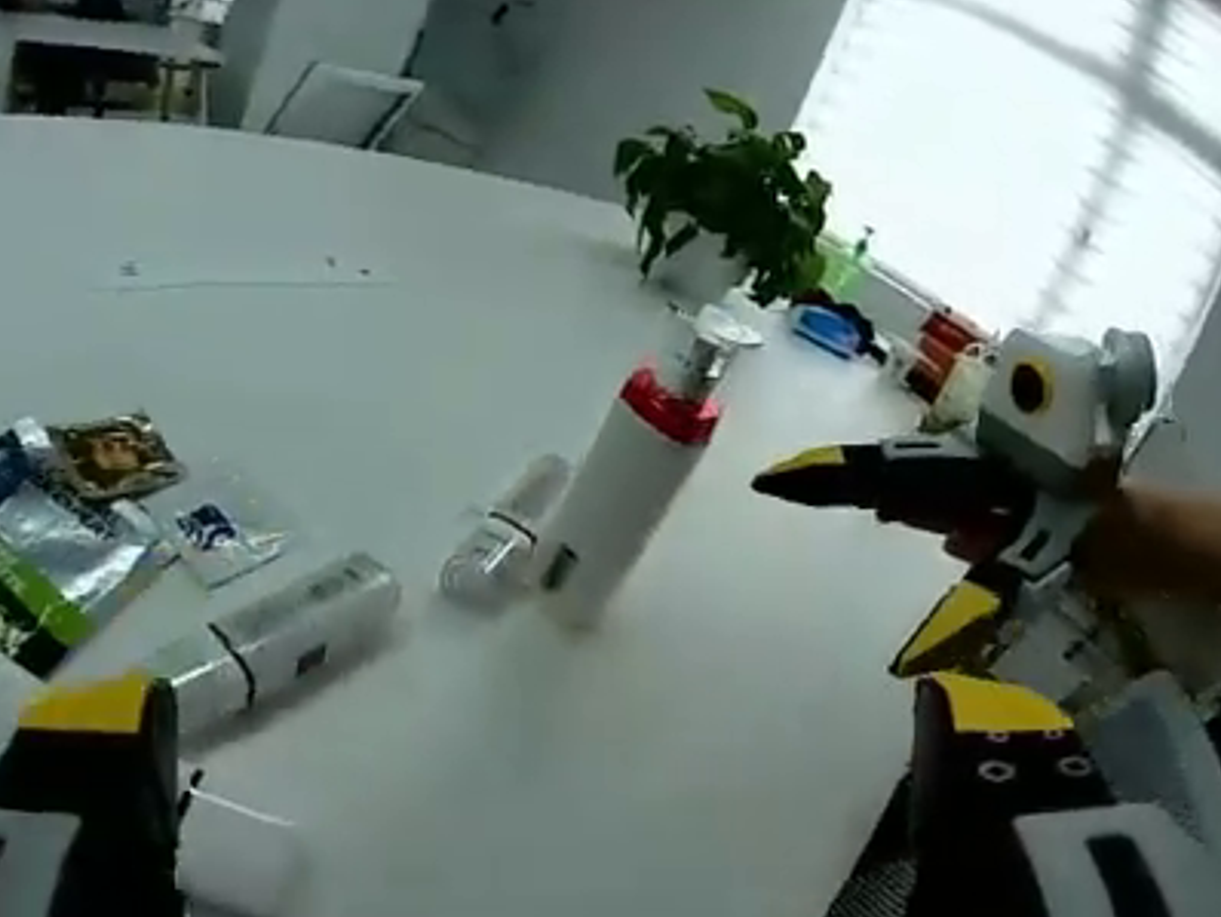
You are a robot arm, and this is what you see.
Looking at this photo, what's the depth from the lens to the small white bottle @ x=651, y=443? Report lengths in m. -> About 0.263m from the camera.
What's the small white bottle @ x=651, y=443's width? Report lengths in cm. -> About 4.1cm, judging by the image.
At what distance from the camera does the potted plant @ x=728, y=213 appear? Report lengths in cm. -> About 90.9cm from the camera.
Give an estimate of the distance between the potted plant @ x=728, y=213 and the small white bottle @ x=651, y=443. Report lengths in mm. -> It comes to 744mm.
